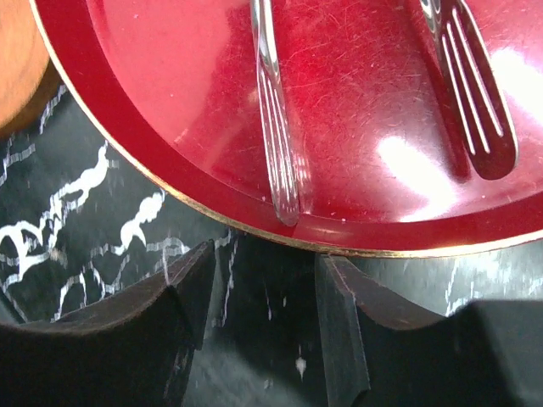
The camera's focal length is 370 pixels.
Length of the straight line joining pixel <457, 93> and pixel <407, 209> in centimetres? Number only.
4.6
Length of the straight line joining pixel <289, 72> and pixel <131, 29> in centimetres? Number only.
7.6
Length of the straight line joining pixel <278, 270> and pixel <294, 166> in centimetres? Number only.
4.5
